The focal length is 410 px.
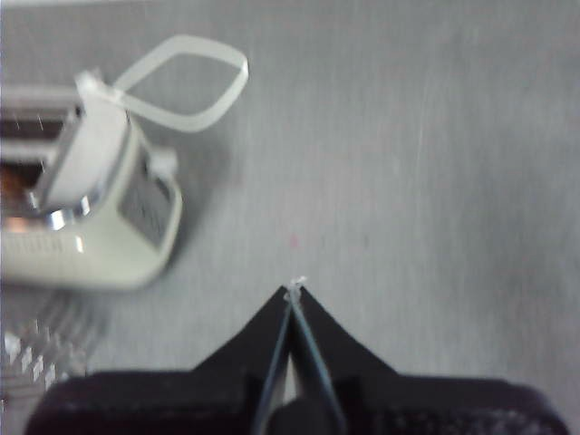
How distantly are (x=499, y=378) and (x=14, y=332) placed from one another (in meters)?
0.540

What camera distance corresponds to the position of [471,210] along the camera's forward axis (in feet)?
1.668

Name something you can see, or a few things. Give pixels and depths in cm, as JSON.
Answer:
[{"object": "toaster", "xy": [81, 203], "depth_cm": 33.9}]

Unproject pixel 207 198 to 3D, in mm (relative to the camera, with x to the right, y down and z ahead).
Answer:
(-119, -24, 543)

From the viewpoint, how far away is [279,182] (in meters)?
0.545

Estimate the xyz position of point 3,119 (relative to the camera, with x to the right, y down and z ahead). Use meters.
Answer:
(-0.281, -0.093, 0.390)

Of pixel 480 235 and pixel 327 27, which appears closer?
pixel 480 235

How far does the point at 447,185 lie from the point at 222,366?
49.6 cm

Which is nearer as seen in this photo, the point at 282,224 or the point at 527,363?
the point at 527,363

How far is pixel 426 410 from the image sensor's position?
54 millimetres

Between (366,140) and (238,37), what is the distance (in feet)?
0.952

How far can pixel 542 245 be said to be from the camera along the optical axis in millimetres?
483

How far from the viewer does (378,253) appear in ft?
1.615

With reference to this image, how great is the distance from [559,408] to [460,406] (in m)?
0.458

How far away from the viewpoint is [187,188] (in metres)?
0.551

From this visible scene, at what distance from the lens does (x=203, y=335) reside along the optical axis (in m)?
0.463

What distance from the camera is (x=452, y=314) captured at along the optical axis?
455mm

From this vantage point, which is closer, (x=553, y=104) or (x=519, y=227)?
(x=519, y=227)
